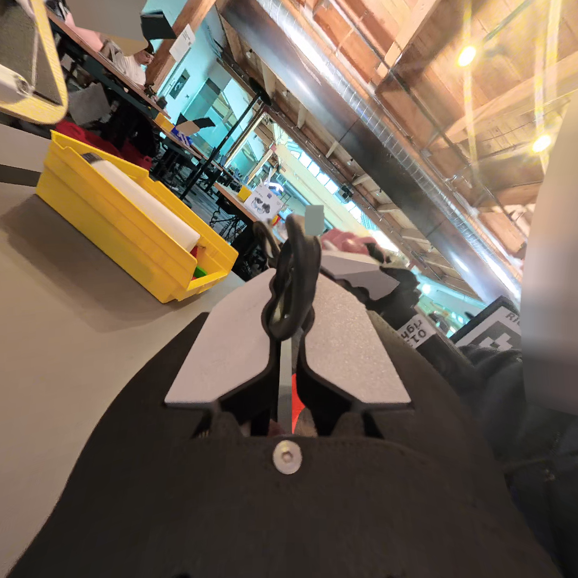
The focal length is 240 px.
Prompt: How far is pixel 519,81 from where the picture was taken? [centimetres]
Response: Estimated at 238.9 cm.

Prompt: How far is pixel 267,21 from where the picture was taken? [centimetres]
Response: Estimated at 353.2 cm.

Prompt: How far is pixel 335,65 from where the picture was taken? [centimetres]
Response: Estimated at 316.4 cm.

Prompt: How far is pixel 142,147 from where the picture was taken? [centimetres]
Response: Estimated at 299.6 cm.

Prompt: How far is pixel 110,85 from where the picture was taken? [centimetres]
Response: Estimated at 183.0 cm.

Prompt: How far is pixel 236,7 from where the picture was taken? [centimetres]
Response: Estimated at 350.1 cm.

